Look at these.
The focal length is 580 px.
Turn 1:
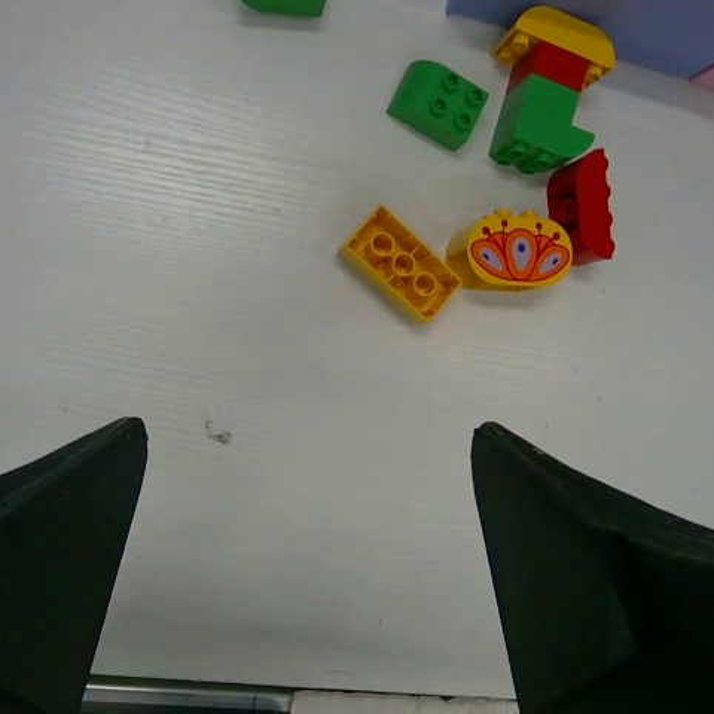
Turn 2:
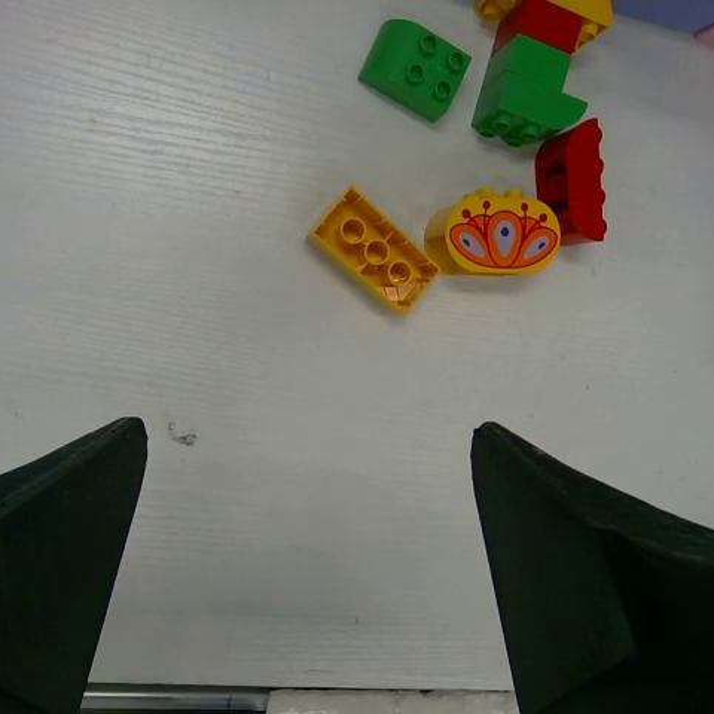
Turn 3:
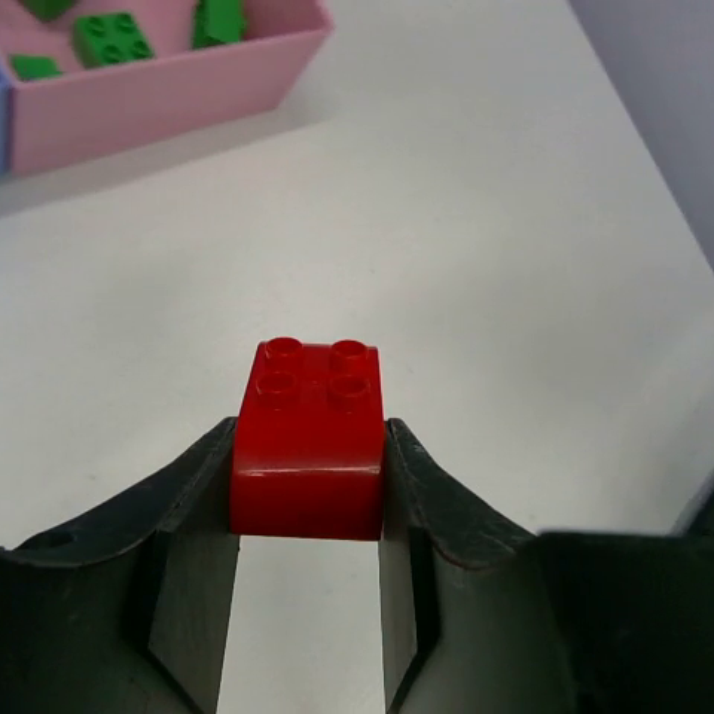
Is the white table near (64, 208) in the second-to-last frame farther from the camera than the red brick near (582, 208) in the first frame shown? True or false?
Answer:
false
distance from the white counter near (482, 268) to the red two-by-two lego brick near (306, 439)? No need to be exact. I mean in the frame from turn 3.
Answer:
13 inches
